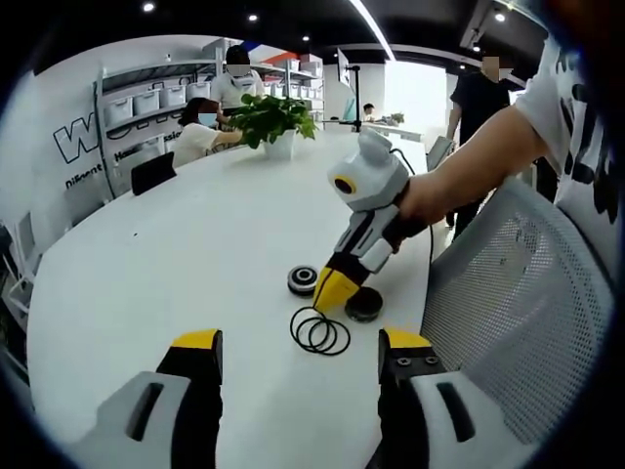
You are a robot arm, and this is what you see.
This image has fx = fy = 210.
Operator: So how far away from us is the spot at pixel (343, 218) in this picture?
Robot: 40.3 centimetres
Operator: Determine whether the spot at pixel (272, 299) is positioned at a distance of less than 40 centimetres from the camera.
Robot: yes
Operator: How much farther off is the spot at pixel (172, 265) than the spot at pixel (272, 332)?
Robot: 8.8 centimetres
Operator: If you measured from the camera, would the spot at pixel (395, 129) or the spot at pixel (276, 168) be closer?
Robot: the spot at pixel (276, 168)
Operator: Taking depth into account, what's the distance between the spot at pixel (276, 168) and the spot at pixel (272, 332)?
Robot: 62.1 centimetres
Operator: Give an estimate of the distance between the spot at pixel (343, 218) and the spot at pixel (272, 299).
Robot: 22.4 centimetres
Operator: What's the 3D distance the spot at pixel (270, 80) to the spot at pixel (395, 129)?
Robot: 226.4 centimetres
